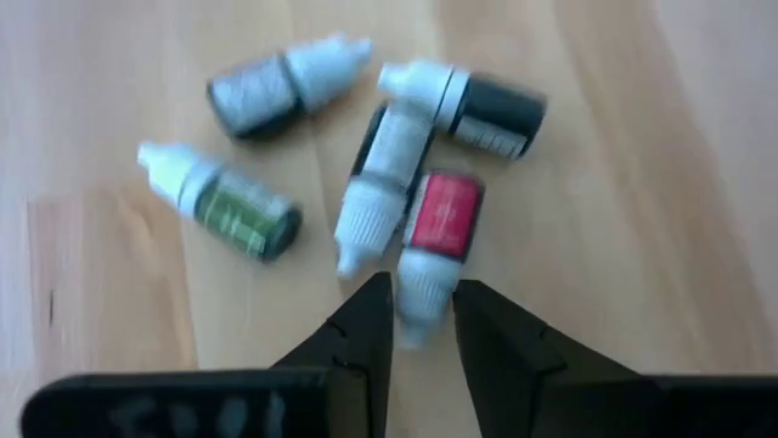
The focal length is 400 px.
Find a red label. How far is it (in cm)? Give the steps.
Location: (450, 202)
Opposite edges: (437, 252), (458, 176)
Size in pixels = √((458 − 437)² + (252 − 176)²) = 79 px
Real size ≈ 2.1 cm
Depth = focal length × real size / size in pixels = 400 × 2.1 / 79 = 10.6 cm
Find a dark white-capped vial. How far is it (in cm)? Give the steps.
Location: (490, 113)
Opposite edges: (380, 74), (537, 131)
Size in pixels = √((537 − 380)² + (131 − 74)²) = 167 px
Real size ≈ 4.8 cm
Depth = focal length × real size / size in pixels = 400 × 4.8 / 167 = 11.5 cm
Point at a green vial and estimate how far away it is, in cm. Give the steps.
Location: (249, 214)
Opposite edges: (139, 147), (292, 241)
Size in pixels = √((292 − 139)² + (241 − 147)²) = 180 px
Real size ≈ 5.0 cm
Depth = focal length × real size / size in pixels = 400 × 5.0 / 180 = 11.1 cm
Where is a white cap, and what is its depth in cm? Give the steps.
Location: (328, 61)
Opposite edges: (323, 38), (344, 90)
Size in pixels = √((344 − 323)² + (90 − 38)²) = 56 px
Real size ≈ 1.6 cm
Depth = focal length × real size / size in pixels = 400 × 1.6 / 56 = 11.4 cm
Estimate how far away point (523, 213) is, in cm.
12.1
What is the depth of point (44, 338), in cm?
10.9
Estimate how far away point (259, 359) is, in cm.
11.1
